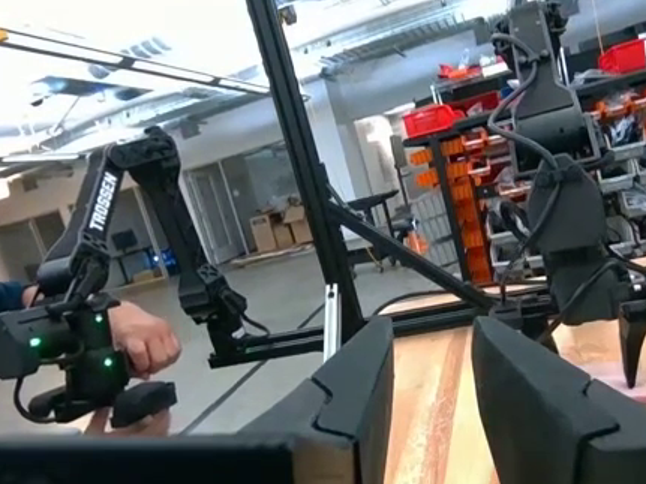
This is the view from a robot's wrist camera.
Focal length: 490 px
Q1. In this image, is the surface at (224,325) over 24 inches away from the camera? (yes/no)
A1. yes

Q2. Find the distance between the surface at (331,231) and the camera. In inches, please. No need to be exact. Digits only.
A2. 30

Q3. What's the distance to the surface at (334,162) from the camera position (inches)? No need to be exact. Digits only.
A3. 202

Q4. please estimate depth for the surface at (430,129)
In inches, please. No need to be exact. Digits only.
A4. 100

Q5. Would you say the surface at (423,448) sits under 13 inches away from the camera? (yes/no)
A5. no

